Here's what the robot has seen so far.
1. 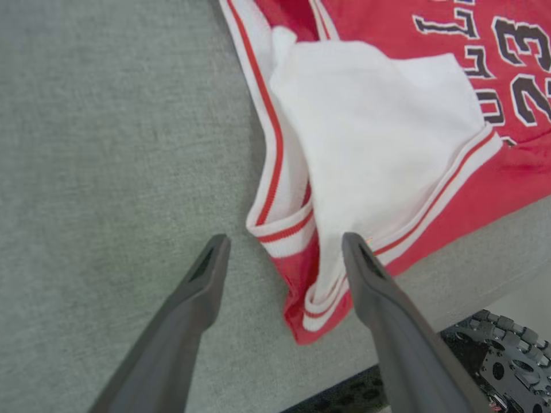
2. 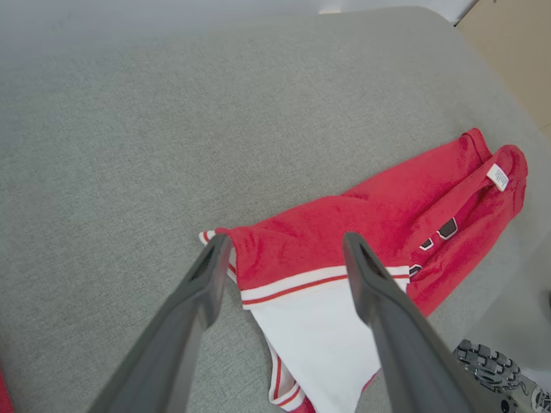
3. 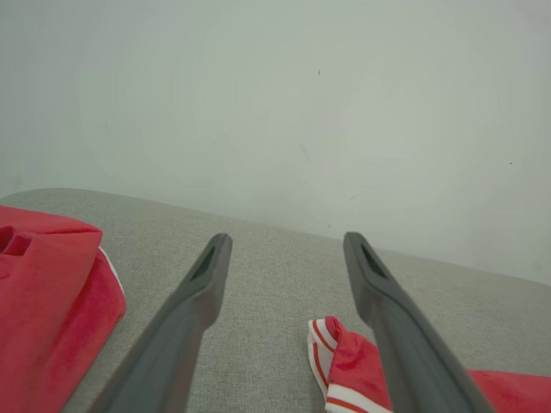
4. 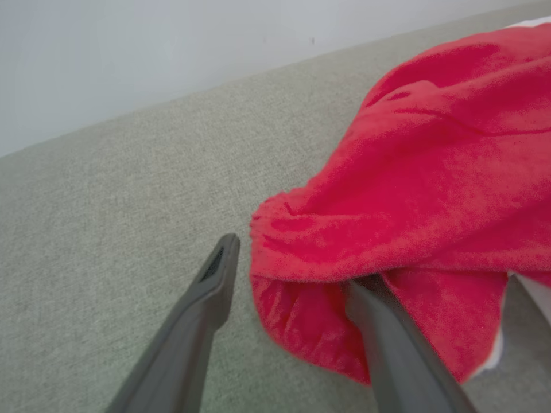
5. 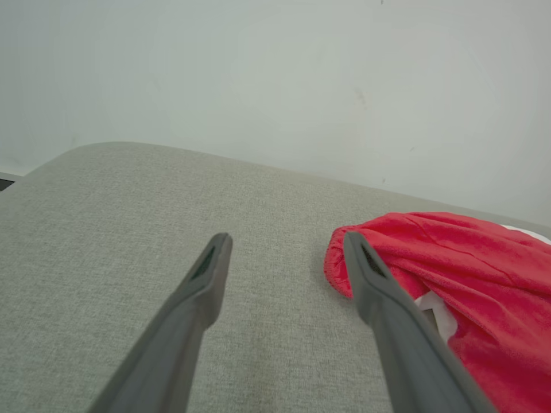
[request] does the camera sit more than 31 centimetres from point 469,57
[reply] yes
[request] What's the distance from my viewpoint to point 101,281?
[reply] 19.2 centimetres
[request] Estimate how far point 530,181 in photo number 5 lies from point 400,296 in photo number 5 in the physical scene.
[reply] 85.5 centimetres
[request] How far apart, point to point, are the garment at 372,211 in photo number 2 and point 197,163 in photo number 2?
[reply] 17.1 centimetres
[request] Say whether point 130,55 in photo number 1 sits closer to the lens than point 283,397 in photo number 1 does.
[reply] yes
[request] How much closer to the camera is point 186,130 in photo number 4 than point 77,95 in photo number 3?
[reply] 33.5 centimetres
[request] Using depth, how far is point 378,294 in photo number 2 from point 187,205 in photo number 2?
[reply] 19.5 centimetres
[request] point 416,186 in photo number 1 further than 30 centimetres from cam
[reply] no
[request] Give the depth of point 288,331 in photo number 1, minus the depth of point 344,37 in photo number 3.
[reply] -40.6 centimetres
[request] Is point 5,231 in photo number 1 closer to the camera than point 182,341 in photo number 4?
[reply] no
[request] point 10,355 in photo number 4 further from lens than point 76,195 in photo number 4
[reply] no
